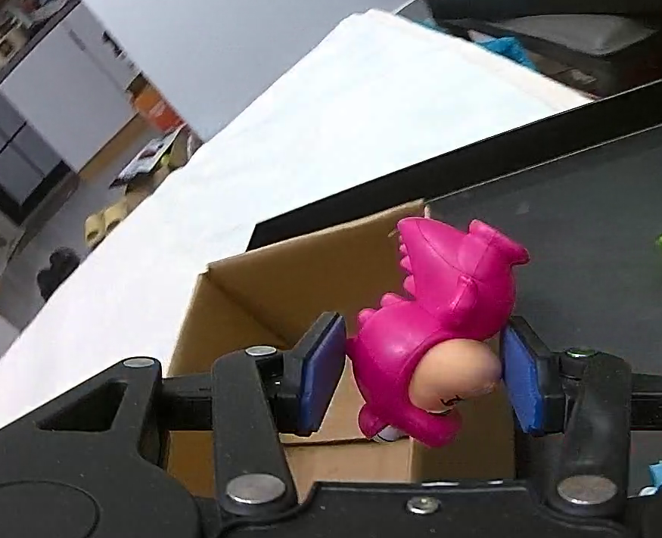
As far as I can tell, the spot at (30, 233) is 2.923 meters from the camera.
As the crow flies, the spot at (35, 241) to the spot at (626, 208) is 3.049 meters.
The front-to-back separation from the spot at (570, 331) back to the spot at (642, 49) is 0.134 meters.
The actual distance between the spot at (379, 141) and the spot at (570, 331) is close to 0.278 meters.
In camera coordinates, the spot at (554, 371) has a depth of 0.096 meters.
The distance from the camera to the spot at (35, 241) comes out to 2.764 meters.
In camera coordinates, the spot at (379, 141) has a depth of 0.495 meters.
